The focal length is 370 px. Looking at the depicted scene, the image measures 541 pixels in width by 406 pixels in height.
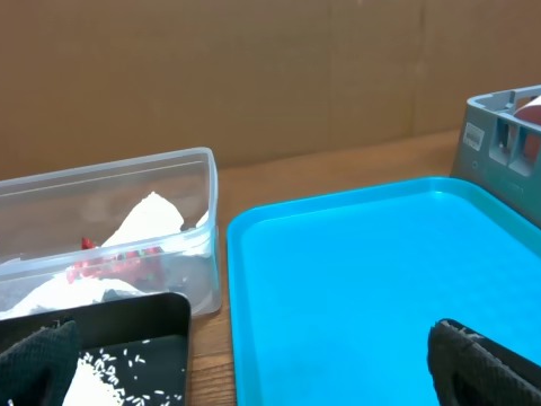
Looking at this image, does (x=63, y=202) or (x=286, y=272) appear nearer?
(x=286, y=272)

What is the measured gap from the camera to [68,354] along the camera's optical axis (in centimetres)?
8.8

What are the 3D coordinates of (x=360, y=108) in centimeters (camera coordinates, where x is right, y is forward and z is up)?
(14.5, 60.3, 15.3)

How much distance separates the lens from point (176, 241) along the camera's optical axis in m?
0.276

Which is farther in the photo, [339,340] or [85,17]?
[85,17]

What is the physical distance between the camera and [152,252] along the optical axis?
0.910ft

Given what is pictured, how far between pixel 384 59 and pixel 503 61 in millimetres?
198

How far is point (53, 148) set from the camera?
1.903 feet

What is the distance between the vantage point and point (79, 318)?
290 mm

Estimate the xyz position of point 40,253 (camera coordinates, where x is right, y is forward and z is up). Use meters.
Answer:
(-0.290, 0.446, -0.063)

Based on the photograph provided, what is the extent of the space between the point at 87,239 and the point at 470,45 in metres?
0.625

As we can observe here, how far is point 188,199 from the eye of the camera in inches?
17.64

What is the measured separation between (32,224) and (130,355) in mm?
244

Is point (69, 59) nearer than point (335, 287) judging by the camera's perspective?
No

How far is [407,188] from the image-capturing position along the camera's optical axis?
0.468 m

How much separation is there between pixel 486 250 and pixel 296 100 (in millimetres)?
349

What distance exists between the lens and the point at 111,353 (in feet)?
0.993

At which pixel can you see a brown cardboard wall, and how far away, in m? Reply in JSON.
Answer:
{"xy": [232, 68], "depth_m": 0.548}
